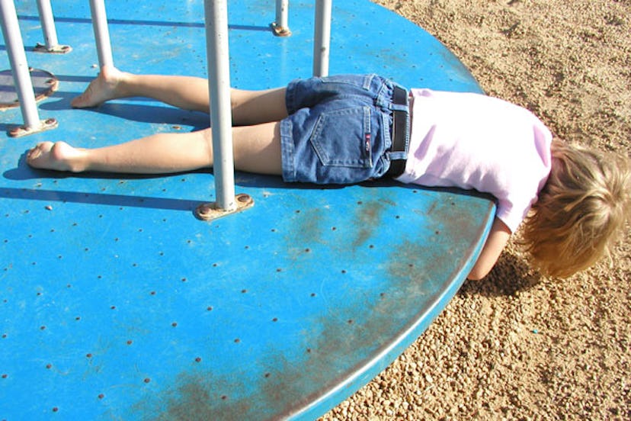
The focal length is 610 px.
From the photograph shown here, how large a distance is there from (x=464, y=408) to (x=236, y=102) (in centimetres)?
113

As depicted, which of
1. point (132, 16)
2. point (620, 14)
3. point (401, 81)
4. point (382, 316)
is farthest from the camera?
point (620, 14)

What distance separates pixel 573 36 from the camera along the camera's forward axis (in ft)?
12.6

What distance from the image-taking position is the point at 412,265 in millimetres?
1485

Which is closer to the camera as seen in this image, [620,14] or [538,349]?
[538,349]

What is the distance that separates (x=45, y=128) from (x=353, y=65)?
3.68 ft

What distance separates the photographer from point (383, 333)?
1291 millimetres

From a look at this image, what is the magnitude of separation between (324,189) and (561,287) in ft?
3.24

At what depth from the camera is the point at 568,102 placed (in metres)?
3.13

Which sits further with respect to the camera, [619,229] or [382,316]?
[619,229]

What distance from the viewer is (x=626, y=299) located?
208 centimetres

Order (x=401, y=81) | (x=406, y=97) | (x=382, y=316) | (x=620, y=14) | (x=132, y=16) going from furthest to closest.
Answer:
(x=620, y=14) → (x=132, y=16) → (x=401, y=81) → (x=406, y=97) → (x=382, y=316)

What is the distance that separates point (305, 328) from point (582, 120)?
7.43 feet

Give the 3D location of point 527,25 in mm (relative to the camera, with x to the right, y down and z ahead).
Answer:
(1377, -1199, 3951)

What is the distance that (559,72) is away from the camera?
11.2ft

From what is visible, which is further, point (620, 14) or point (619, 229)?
point (620, 14)

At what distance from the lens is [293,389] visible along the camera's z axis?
116 centimetres

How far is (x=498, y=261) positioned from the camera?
2.19 meters

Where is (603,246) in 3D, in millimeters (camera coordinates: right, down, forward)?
(813, 102, 1722)

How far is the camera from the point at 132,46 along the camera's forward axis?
7.77 ft

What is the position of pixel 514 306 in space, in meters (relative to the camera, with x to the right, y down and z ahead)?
(0.67, 0.32, 2.04)

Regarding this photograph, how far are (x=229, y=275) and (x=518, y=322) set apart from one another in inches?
42.0

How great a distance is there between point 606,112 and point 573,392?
1.81m
